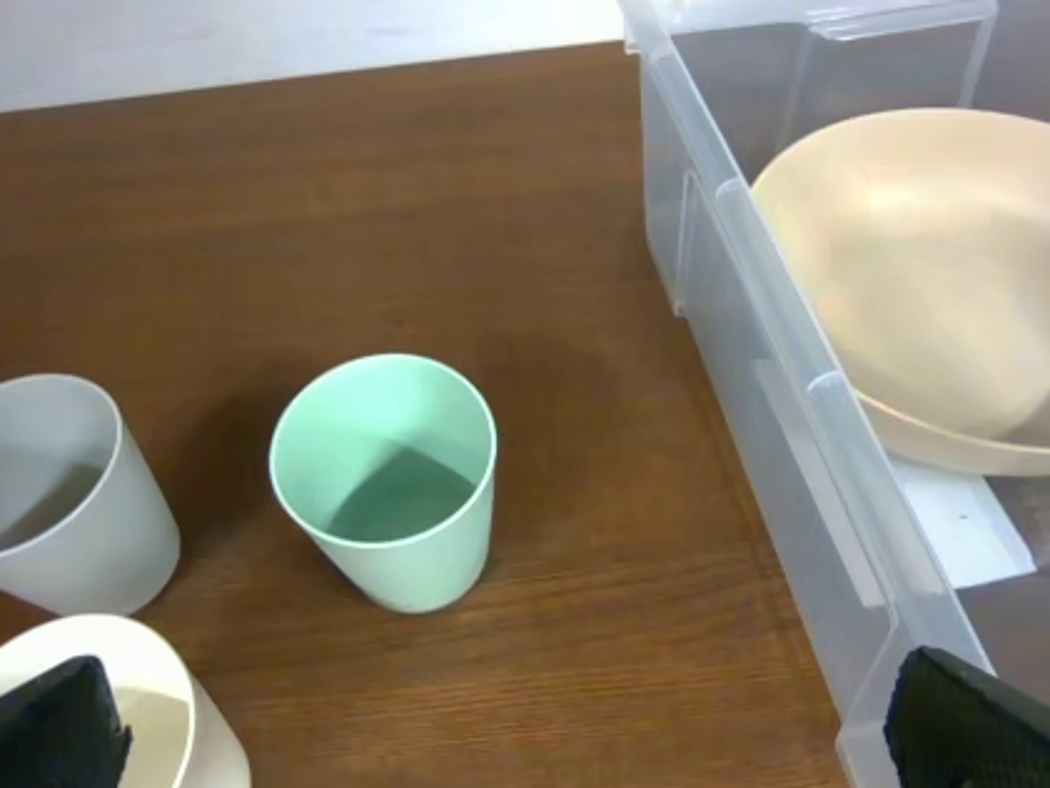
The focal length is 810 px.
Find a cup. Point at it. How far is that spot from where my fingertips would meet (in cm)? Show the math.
Where the fingertips would meet: pixel (504, 697), depth ≈ 9.5 cm
Cup: pixel (26, 499), depth ≈ 32.7 cm
Forward = object depth - fingertip depth = 32.7 - 9.5 = 23.2 cm
Right of the fingertips ≈ -19.7 cm
Down from the fingertips ≈ 0.2 cm
Total distance = √(forward² + right² + down²) = √(23.2² + (-19.7)² + 0.2²) = 30.4 cm
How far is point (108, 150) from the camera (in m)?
0.522
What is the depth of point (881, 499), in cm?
19.6
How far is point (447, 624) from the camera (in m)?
0.322
